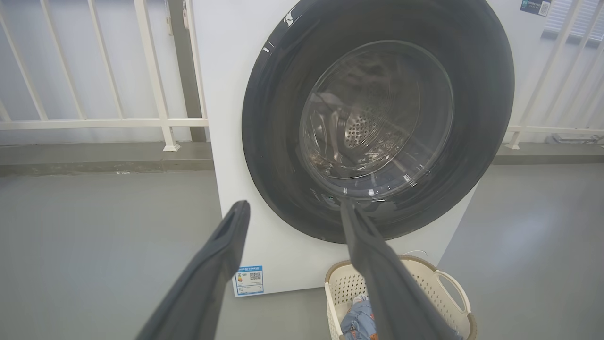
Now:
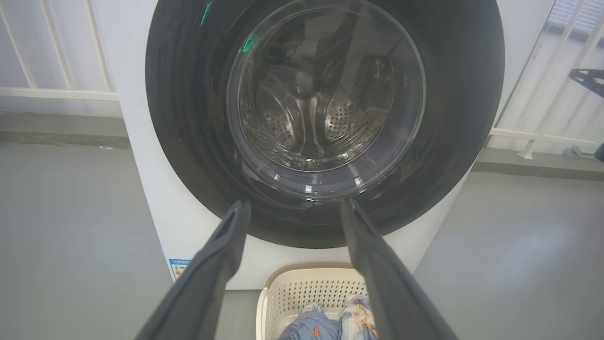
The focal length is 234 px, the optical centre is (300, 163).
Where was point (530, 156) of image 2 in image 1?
[517, 146]
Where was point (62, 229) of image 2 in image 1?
[105, 255]
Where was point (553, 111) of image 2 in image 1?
[533, 104]
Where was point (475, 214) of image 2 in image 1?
[478, 203]
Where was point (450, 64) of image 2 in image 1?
[474, 86]
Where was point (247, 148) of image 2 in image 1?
[308, 163]
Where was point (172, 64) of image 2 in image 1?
[265, 101]
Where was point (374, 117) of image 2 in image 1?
[408, 128]
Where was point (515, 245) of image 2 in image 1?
[517, 226]
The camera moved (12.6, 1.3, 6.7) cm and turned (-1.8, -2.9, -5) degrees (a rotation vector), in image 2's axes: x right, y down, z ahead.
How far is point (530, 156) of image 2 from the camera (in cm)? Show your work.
Same point in image 1: (517, 146)
Lens distortion: too large to triangulate
Depth ≈ 126.7 cm
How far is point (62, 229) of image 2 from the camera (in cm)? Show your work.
Same point in image 1: (105, 255)
Lens distortion: too large to triangulate
Depth ≈ 66.5 cm
